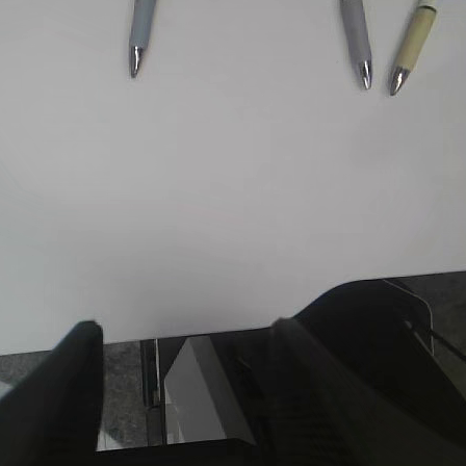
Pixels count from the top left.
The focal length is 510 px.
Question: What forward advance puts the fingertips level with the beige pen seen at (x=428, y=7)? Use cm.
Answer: 23.7

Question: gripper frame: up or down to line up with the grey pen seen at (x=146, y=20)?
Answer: up

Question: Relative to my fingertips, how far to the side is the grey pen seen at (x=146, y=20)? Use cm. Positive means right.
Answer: -2.2

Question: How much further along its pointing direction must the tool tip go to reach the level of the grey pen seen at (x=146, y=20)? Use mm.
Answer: 217

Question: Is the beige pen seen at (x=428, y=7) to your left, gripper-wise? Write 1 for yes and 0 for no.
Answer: 0

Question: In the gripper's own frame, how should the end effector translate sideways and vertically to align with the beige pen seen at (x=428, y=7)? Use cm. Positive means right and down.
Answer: [14.7, -8.2]

